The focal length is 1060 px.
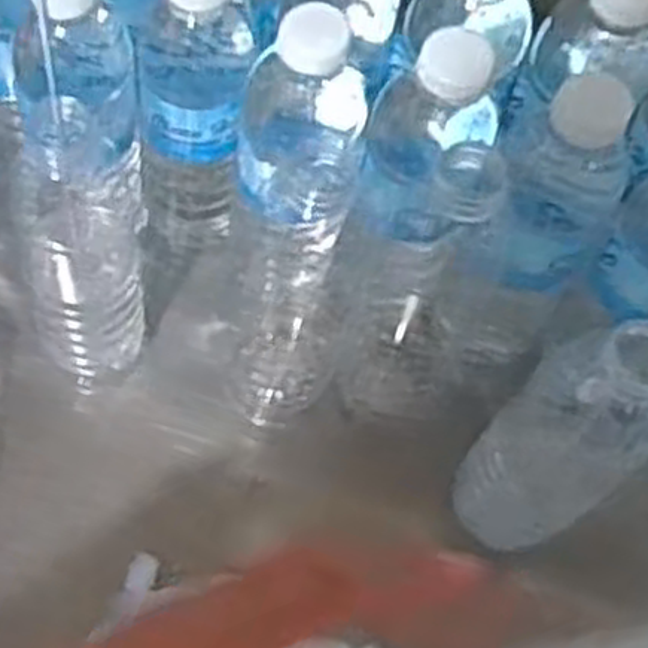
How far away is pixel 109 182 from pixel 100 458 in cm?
17.1

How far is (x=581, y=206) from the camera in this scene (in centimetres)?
52.9

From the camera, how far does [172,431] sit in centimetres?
63.4

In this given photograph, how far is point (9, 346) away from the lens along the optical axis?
625mm

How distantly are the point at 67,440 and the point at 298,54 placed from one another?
0.876ft

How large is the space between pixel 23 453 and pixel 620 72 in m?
0.364

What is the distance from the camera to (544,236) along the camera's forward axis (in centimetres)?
53.5

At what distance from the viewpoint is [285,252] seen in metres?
0.603

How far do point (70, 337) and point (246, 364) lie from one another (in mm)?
104

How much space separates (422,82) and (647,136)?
0.362 ft

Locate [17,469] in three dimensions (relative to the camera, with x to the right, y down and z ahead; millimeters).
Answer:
(-178, 84, 593)

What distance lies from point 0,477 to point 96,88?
0.224 metres

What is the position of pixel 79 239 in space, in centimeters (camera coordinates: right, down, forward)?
(-12.7, -4.4, 54.6)

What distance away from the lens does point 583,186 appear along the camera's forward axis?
0.525 m

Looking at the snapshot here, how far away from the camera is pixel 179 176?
610mm

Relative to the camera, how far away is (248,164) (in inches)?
22.18

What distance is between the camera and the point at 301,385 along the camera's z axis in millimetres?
622

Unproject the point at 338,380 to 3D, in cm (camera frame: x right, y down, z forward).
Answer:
(0.7, 3.4, 62.6)
